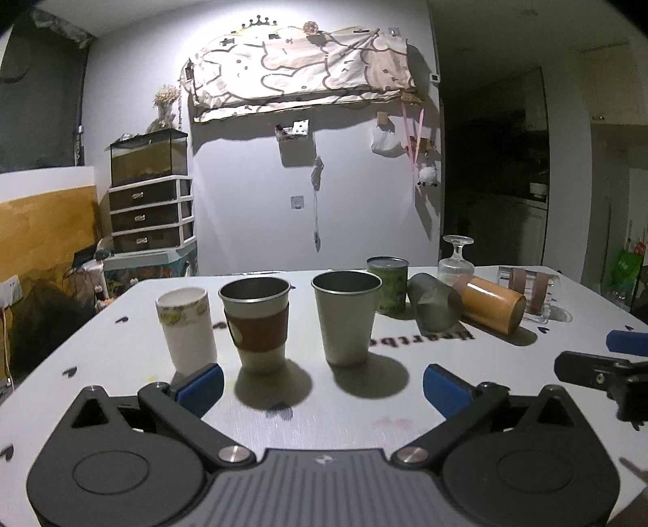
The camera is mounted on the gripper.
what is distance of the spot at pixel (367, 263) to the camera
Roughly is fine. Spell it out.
Fifty centimetres
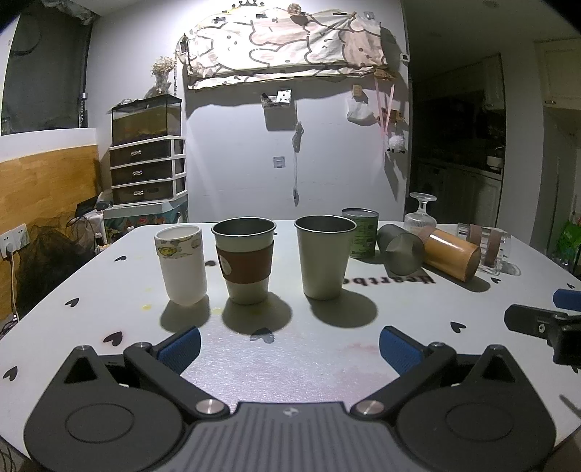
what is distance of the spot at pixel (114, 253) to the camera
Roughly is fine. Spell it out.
Fifty-two centimetres
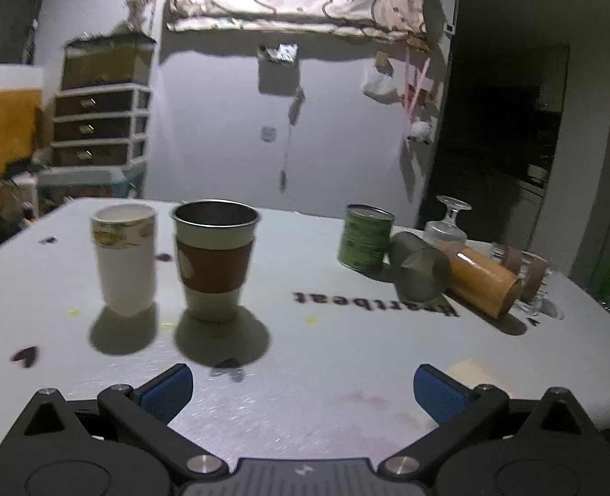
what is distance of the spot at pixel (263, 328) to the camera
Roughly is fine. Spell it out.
Thirty-one centimetres
